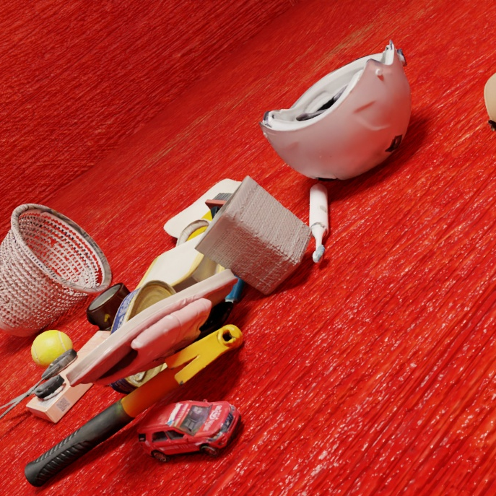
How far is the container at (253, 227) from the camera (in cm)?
84.1
